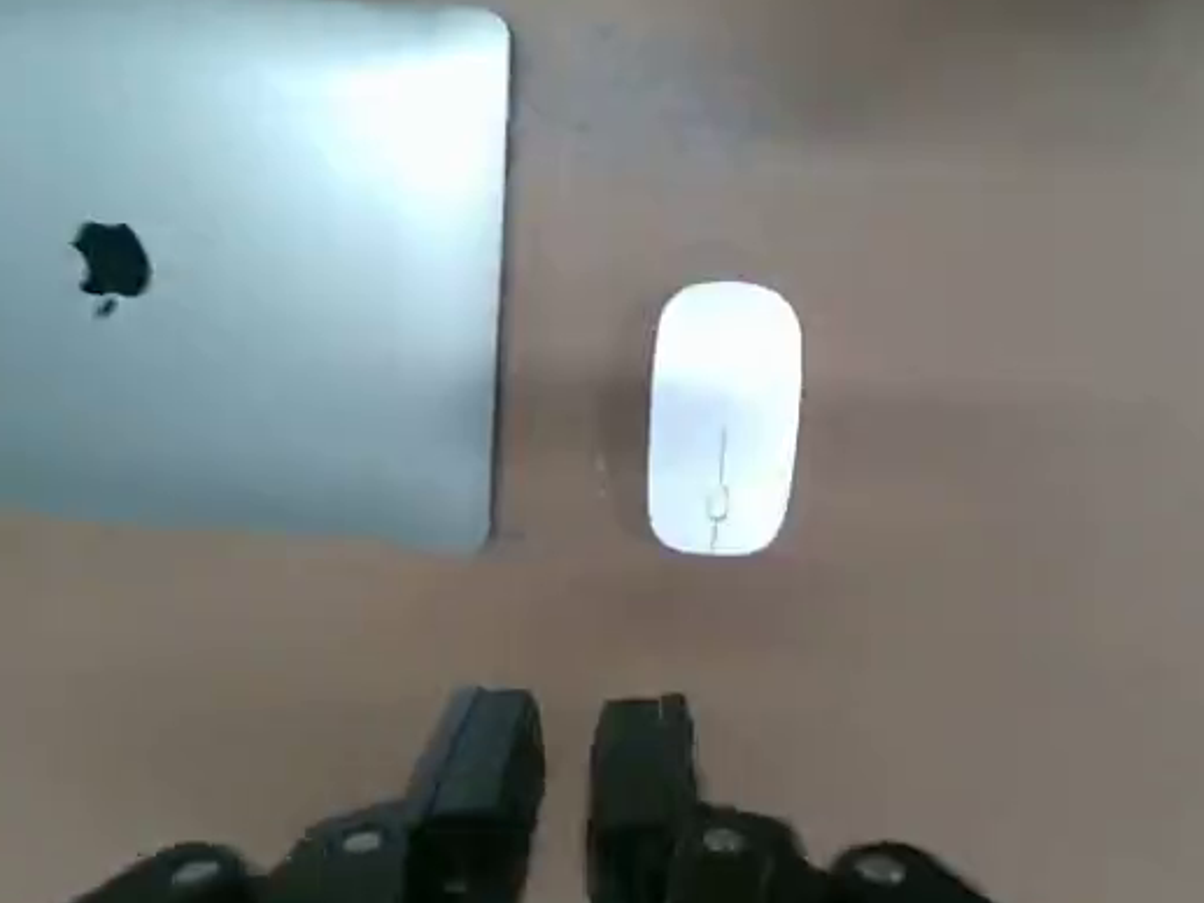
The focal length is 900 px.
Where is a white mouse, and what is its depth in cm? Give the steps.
Pixel: (727, 354)
Opposite edges: (719, 555), (730, 283)
Size in pixels = √((730 − 719)² + (555 − 283)²) = 272 px
Real size ≈ 11.1 cm
Depth = focal length × real size / size in pixels = 900 × 11.1 / 272 = 36.7 cm
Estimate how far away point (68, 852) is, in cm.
42.4
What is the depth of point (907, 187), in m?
0.351
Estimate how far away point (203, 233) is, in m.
0.350
